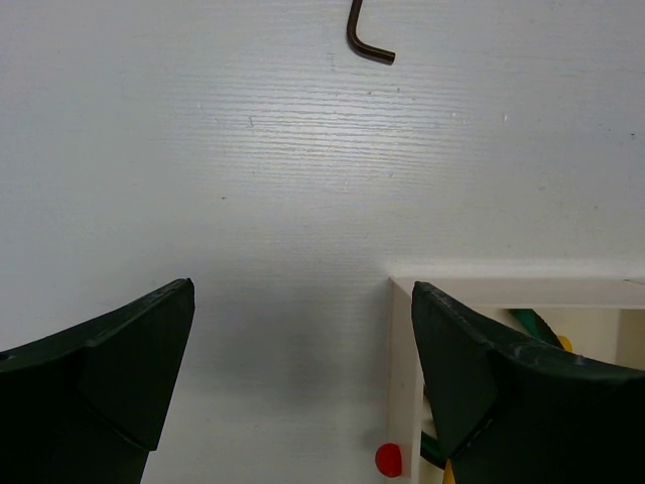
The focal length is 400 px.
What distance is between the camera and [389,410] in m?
0.28

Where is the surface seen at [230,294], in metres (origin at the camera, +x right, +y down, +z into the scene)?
(-0.058, 0.033, 0.269)

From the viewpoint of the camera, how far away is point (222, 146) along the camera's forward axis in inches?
10.13

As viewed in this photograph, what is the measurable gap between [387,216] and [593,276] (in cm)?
15.3

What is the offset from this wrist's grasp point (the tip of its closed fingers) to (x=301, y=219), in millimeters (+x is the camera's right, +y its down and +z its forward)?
(-3, -34, 115)

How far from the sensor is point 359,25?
0.824ft

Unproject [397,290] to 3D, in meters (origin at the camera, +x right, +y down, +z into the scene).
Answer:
(0.054, 0.029, 0.258)

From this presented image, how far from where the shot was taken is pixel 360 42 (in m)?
0.25

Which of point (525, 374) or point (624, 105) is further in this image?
point (624, 105)

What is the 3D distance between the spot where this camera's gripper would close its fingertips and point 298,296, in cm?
12.3

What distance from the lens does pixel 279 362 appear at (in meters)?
0.28

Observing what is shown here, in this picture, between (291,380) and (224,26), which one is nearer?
(224,26)

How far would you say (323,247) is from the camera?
0.877 feet

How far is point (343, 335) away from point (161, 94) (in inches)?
7.86

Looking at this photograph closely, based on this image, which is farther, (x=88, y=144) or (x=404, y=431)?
(x=88, y=144)

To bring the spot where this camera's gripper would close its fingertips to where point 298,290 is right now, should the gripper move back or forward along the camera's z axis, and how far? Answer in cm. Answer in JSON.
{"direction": "forward", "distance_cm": 12.1}

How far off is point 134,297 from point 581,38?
0.34m

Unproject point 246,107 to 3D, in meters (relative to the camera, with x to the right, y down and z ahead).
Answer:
(-0.044, -0.089, 0.255)

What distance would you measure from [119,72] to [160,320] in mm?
202

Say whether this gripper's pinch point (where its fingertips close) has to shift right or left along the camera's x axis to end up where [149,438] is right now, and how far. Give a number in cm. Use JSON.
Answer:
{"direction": "left", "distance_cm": 4.2}

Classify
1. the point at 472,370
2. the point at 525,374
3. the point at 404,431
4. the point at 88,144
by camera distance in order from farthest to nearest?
the point at 88,144, the point at 404,431, the point at 472,370, the point at 525,374

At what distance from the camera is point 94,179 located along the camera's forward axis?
0.26 metres

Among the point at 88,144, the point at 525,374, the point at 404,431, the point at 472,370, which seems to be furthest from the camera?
the point at 88,144

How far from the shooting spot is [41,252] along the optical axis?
26.2 cm

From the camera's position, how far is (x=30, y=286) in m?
0.26

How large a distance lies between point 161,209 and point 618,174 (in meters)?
0.31

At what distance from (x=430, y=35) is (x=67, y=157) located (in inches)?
9.81
